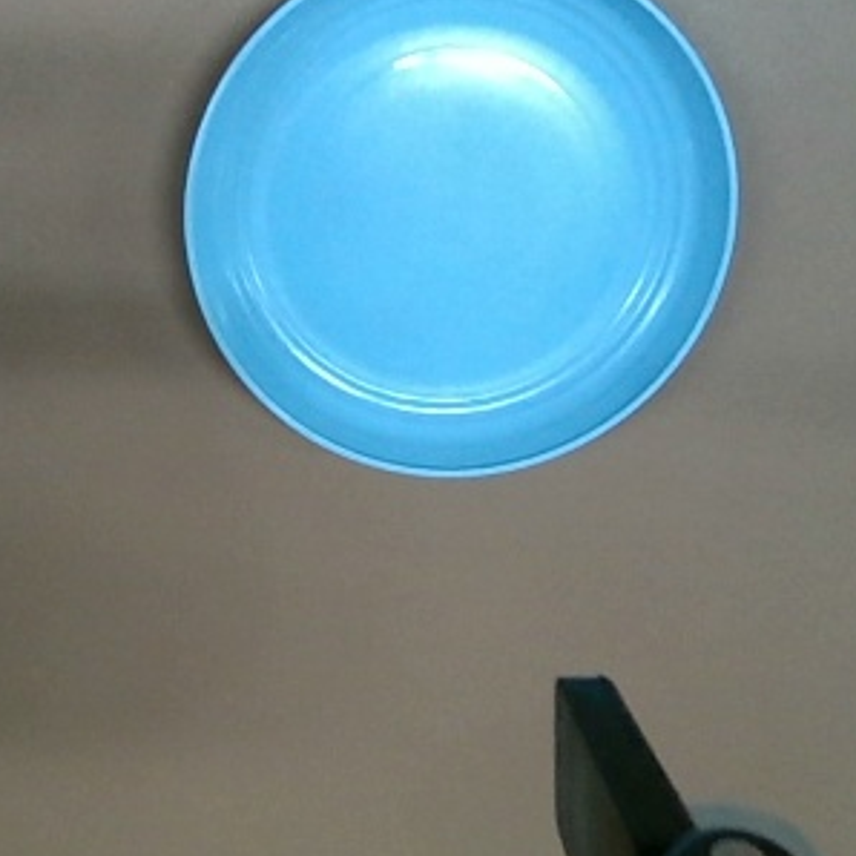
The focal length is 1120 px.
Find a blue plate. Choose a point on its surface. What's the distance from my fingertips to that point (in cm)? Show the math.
Where the fingertips would meet: at (231, 696), depth ≈ 16.4 cm
Blue plate: at (461, 199), depth ≈ 41.4 cm
Forward = object depth − fingertip depth = 41.4 − 16.4 = 25.0 cm
Right of the fingertips ≈ 6.9 cm
Down from the fingertips ≈ -9.4 cm
Total distance = √(forward² + right² + down²) = √(25.0² + 6.9² + (-9.4)²) = 27.6 cm
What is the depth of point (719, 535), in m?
0.46
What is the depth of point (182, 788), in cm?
49.4
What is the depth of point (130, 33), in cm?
40.3
